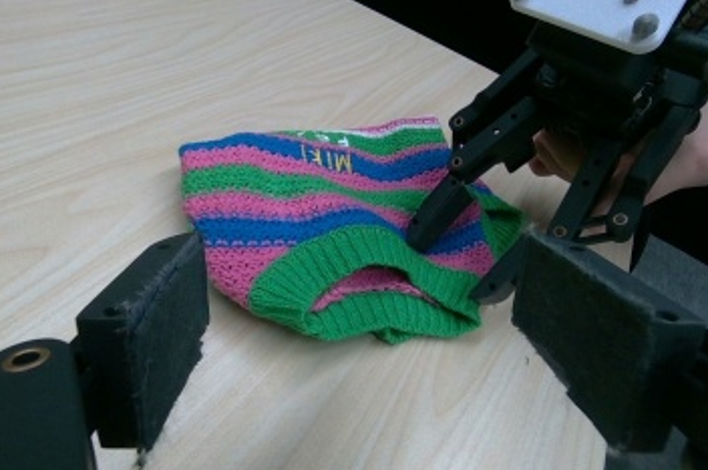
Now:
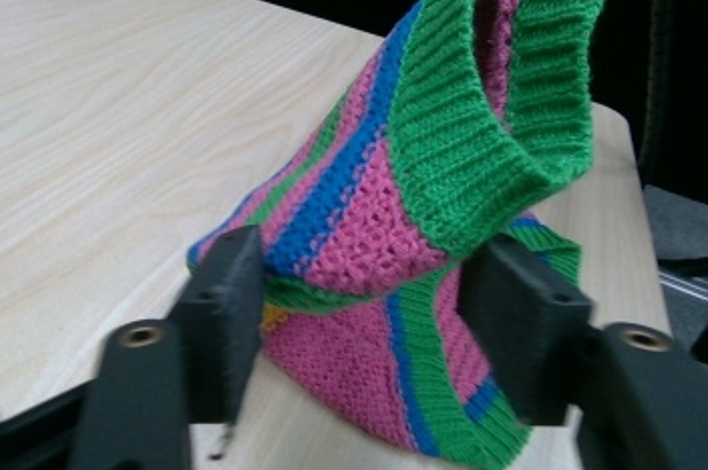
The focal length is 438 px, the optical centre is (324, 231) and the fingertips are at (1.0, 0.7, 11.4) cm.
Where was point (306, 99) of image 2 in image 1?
[360, 78]
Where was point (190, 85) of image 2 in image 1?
[265, 46]
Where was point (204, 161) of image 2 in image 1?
[267, 105]
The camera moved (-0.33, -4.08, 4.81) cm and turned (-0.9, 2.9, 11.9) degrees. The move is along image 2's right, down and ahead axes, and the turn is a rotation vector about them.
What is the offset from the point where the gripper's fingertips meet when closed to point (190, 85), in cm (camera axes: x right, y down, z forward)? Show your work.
Same point in image 1: (265, 46)
Lens distortion: small
Corrected for the turn = (265, 46) rotated by (0.9, -2.9, -11.9) degrees = (204, 55)
Disparity in y = 55 - 85 = -30 px
Pixels from centre = 55 - 231 = -176 px
Depth = (focal length * move down - pixels from centre * move ahead) / disparity = (438 * (-4.08) - (-176) * 4.81) / (-30) = (-1787.04 - (-846.56)) / (-30) = -940.48 / (-30) = 31.3 cm
Right of the camera = (x - centre x) * depth / focal length = (190 - 324) * 31.3 / 438 = -9.6 cm
Down from the camera = (y - centre y) * depth / focal length = (85 - 231) * 31.3 / 438 = -10.4 cm
Offset = (right, down, depth) - fingertips = (-9.6, -10.4, 31.3) - (1.0, 0.7, 11.4) = (-10.6, -11.1, 19.9) cm
Would closing now pinch that exact spot? no
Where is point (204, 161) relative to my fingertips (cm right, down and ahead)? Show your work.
Same point in image 1: (267, 105)
Lens distortion: small
Corrected for the turn = (267, 105) rotated by (0.9, -2.9, -11.9) degrees = (218, 113)
Disparity in y = 113 - 161 = -48 px
Pixels from centre = 113 - 231 = -118 px
Depth = (focal length * move down - pixels from centre * move ahead) / disparity = (438 * (-4.08) - (-118) * 4.81) / (-48) = (-1787.04 - (-567.58)) / (-48) = -1219.46 / (-48) = 25.4 cm
Right of the camera = (x - centre x) * depth / focal length = (204 - 324) * 25.4 / 438 = -7.0 cm
Down from the camera = (y - centre y) * depth / focal length = (161 - 231) * 25.4 / 438 = -4.1 cm
Offset = (right, down, depth) - fingertips = (-7.0, -4.1, 25.4) - (1.0, 0.7, 11.4) = (-8.0, -4.8, 14.0) cm
Would closing now pinch that exact spot? no
